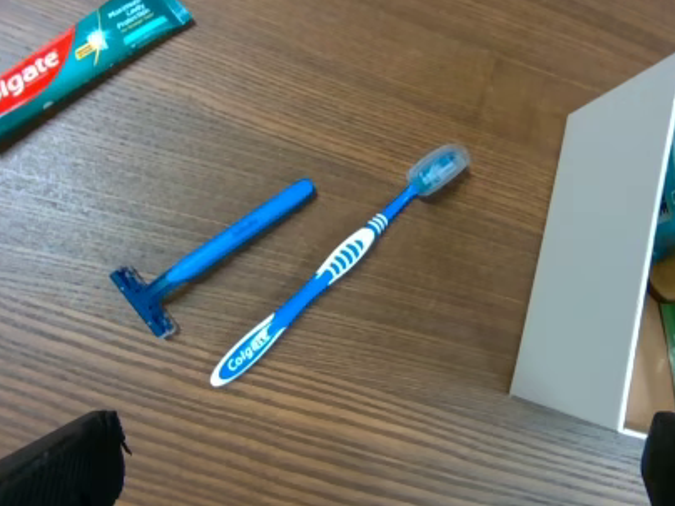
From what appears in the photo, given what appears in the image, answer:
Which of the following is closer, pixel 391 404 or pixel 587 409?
pixel 587 409

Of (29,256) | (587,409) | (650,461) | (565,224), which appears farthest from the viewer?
(565,224)

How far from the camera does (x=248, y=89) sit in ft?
1.020

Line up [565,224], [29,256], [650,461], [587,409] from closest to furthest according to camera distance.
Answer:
[650,461], [587,409], [29,256], [565,224]

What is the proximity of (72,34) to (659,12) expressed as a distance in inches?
14.82

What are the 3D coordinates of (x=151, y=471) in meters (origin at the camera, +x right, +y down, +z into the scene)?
(-0.093, 0.111, 0.284)

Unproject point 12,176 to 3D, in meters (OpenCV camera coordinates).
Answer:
(-0.163, -0.039, 0.287)

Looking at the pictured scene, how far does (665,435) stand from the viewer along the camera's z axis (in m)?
0.084

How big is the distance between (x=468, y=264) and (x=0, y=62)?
0.898 feet

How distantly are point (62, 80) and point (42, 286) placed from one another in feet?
0.340

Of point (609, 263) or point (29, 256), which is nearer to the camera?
point (609, 263)

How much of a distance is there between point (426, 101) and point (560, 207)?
0.105m

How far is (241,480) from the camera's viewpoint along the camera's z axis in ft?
0.951

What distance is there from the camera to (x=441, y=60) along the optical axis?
33.2cm

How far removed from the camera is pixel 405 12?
0.331 metres

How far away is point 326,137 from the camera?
1.035 ft

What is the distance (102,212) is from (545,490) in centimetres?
29.6

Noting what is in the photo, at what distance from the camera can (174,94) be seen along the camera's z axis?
30.4cm

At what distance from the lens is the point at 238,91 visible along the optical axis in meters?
0.310

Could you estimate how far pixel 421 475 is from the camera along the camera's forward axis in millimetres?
305

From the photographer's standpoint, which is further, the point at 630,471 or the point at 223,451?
the point at 630,471

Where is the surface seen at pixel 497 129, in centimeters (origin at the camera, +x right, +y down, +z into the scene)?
(10.1, -7.8, 33.3)

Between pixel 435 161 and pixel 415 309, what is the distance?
0.086 meters
